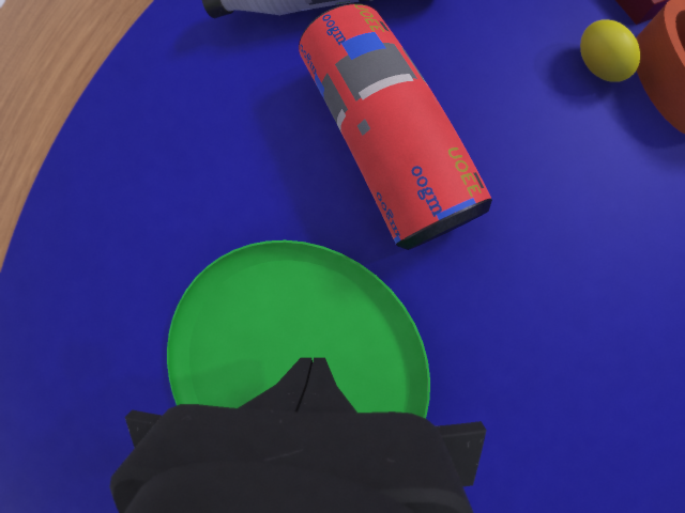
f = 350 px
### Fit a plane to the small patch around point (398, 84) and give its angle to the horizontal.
about 18°

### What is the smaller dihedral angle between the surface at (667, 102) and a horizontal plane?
about 90°

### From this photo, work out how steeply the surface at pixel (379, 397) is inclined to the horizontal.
about 0°

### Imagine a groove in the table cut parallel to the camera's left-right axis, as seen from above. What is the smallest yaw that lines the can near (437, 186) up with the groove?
about 65°

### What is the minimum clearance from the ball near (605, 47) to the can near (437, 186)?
about 0.11 m

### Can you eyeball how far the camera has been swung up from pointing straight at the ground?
about 11°

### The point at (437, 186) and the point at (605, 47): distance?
about 0.15 m

